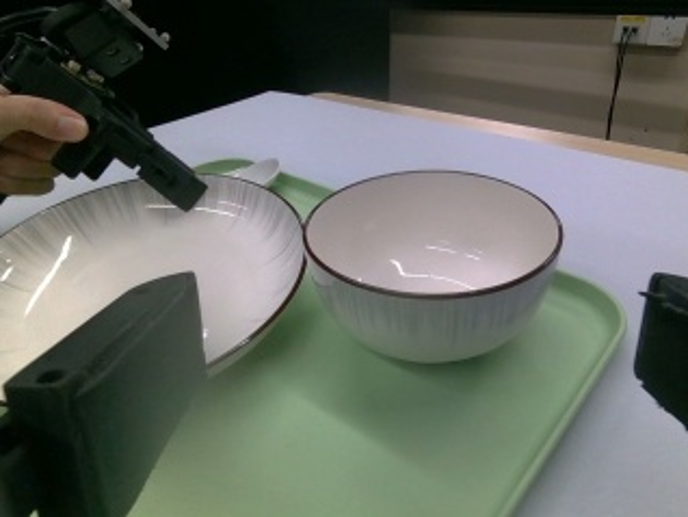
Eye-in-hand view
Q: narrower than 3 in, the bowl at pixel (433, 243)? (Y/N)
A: N
